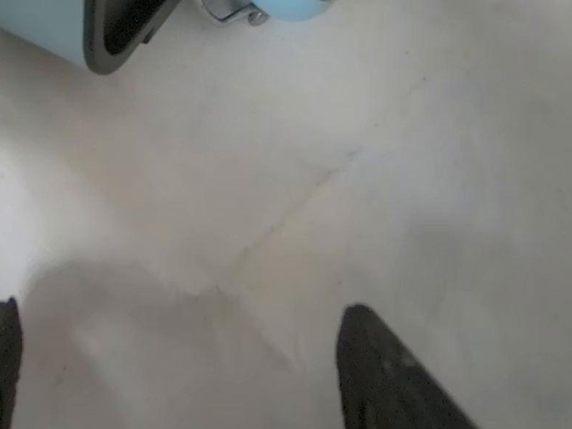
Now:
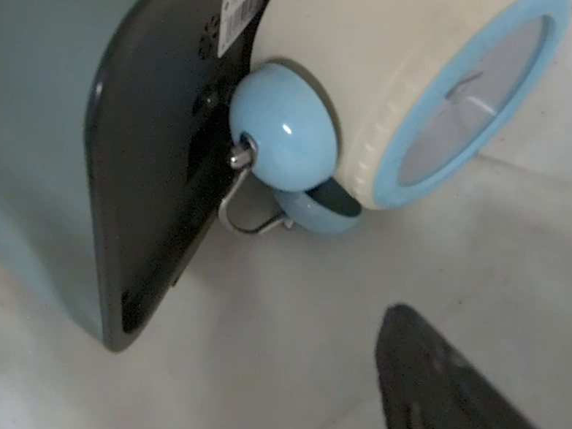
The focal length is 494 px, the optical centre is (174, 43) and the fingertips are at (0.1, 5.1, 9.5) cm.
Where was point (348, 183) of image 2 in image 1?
out of view
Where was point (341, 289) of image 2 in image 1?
[311, 77]
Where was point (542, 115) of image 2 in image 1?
out of view
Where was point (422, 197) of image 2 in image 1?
out of view
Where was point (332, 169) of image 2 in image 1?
out of view
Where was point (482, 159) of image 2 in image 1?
out of view
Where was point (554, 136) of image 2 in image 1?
out of view
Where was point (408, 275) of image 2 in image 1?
[375, 61]
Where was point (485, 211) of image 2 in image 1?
out of view
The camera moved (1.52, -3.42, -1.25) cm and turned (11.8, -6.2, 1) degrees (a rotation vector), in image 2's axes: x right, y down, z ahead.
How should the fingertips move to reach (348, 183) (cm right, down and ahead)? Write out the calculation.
Same point in image 1: out of view, so can't triangulate
Depth by eye ≈ 13.6 cm
Right of the camera ≈ 4.8 cm
Down from the camera ≈ 3.6 cm
From the fingertips = (right, down, depth) - fingertips = (4.8, 3.6, 13.6) - (0.1, 5.1, 9.5) = (4.7, -1.5, 4.1) cm
Between the fingers? no
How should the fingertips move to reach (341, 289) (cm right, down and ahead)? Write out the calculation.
Same point in image 1: (311, 77)
Lens distortion: small, but non-square pixels can throw off triangulation
Depth by eye ≈ 15.3 cm
Right of the camera ≈ 5.2 cm
Down from the camera ≈ 7.1 cm
From the fingertips = (right, down, depth) - fingertips = (5.2, 7.1, 15.3) - (0.1, 5.1, 9.5) = (5.1, 2.0, 5.8) cm
Between the fingers? no
